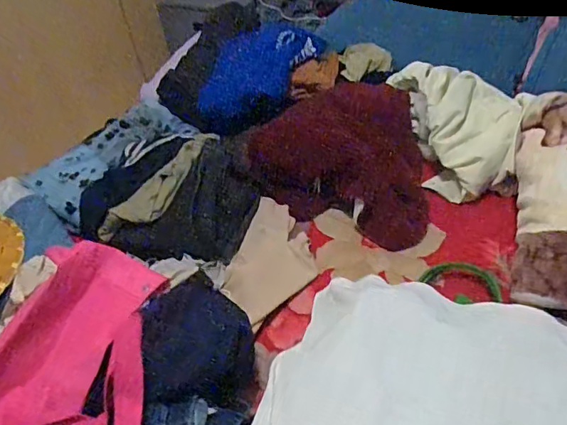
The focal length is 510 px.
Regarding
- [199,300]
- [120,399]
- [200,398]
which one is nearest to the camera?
[120,399]

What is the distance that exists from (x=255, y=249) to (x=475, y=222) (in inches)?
18.77

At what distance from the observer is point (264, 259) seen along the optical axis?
1051 millimetres

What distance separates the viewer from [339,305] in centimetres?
78.5

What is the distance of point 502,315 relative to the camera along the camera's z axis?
0.728m

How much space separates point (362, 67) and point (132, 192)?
0.724m

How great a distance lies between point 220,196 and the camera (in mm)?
1105

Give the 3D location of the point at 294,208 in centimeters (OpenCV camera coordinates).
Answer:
(2.5, -0.9, 113.4)

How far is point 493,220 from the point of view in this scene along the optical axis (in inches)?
42.66

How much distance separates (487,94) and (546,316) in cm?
65.8

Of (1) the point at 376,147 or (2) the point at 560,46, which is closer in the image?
(1) the point at 376,147

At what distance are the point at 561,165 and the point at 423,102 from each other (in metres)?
0.387

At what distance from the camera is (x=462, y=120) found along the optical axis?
46.10 inches

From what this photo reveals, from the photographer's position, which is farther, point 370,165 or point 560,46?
point 560,46

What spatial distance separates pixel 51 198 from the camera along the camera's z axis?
1.170 metres

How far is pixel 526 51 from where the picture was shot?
147.0cm

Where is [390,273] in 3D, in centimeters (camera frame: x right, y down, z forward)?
(21.9, 12.6, 103.4)

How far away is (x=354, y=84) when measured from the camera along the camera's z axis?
1.397 m

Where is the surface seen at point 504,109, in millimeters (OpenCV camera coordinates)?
(511, -238, 1175)

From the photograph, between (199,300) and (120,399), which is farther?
(199,300)

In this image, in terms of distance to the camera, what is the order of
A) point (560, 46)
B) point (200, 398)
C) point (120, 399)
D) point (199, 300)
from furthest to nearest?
point (560, 46) > point (199, 300) > point (200, 398) > point (120, 399)

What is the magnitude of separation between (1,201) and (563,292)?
104.7cm

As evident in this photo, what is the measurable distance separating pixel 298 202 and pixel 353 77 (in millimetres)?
474
